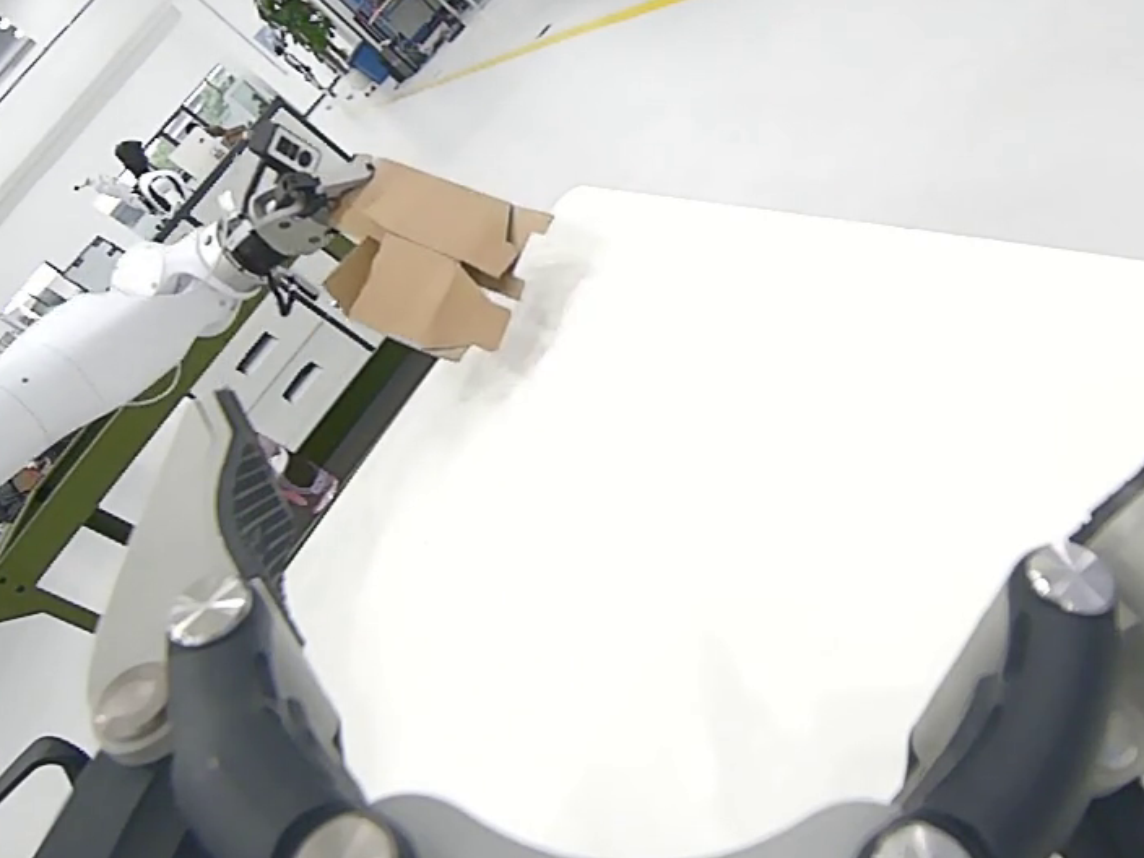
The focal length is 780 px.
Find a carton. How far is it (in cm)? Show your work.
Pixel: (434, 249)
Edge pixels: (395, 337), (455, 184)
Size in pixels = sqrt((455 - 395)^2 + (337 - 184)^2) = 164 px
Actual size: about 14.6 cm
Distance from the camera = focal length * actual size / size in pixels = 780 * 14.6 / 164 = 69.4 cm
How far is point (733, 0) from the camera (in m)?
2.705
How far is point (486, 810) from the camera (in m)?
0.397
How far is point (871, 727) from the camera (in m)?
0.288
